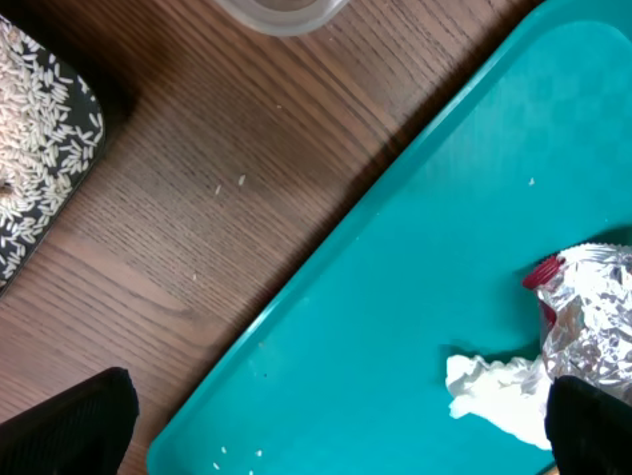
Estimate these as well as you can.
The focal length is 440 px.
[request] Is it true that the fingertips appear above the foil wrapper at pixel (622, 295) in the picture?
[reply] no
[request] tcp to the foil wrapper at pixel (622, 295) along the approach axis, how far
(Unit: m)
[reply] 0.124 meters
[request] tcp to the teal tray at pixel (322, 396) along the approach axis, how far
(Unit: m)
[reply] 0.145 meters
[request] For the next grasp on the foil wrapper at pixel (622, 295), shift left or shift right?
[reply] right
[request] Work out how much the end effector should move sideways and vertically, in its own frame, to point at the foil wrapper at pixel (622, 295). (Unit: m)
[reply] 0.150 meters right, 0.057 meters down
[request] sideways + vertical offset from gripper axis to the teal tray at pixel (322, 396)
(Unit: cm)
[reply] 1.4 centimeters left, 15.2 centimeters down
